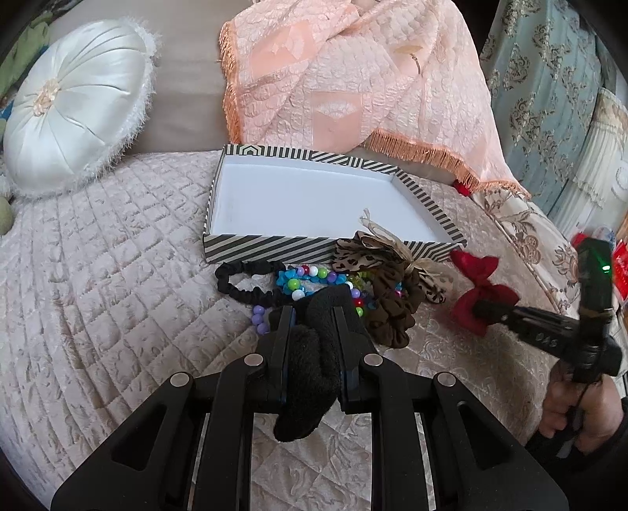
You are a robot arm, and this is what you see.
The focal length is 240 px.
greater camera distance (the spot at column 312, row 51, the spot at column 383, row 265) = spot at column 312, row 51
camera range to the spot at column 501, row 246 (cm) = 40.8
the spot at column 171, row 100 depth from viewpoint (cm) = 35.7
